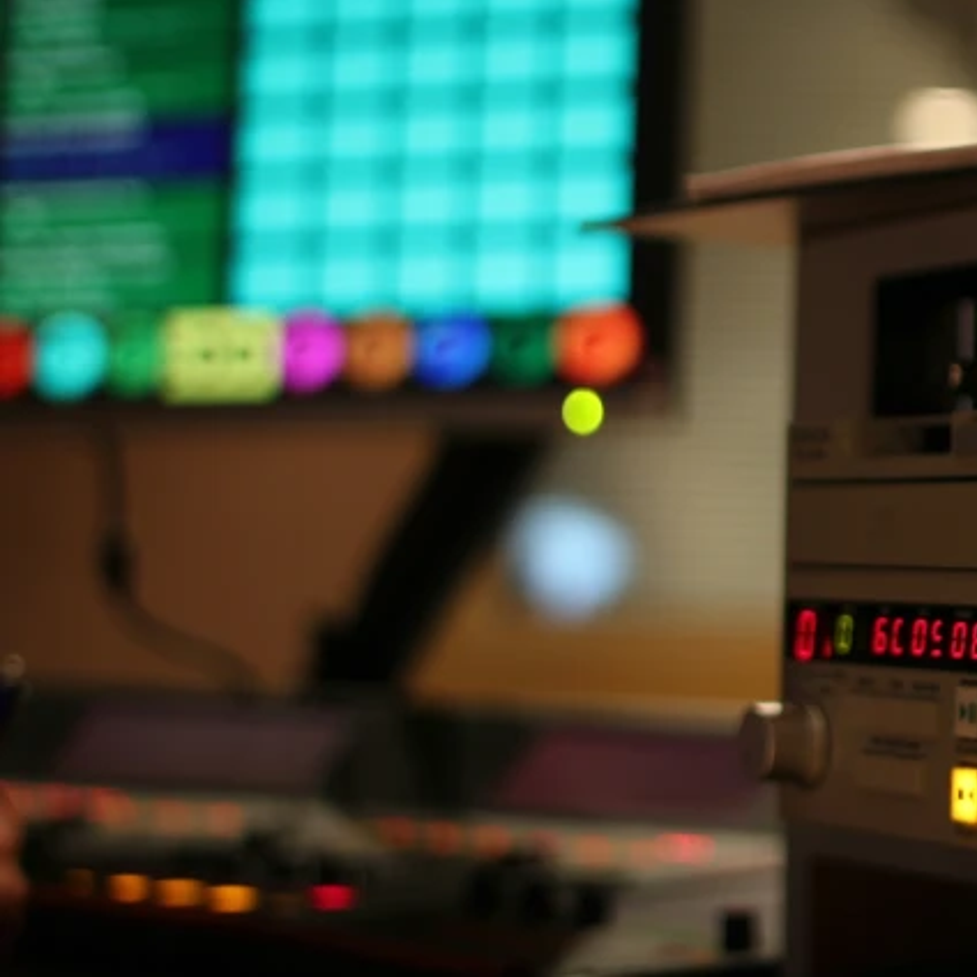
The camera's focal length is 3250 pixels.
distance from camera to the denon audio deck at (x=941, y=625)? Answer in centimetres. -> The range from the camera to the denon audio deck at (x=941, y=625) is 113.1 centimetres.
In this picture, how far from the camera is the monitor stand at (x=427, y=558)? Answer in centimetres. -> The distance between the lens and the monitor stand at (x=427, y=558) is 174.8 centimetres.
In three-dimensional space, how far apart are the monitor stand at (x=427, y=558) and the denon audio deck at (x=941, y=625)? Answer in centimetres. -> The denon audio deck at (x=941, y=625) lies at a distance from the monitor stand at (x=427, y=558) of about 67.3 centimetres.
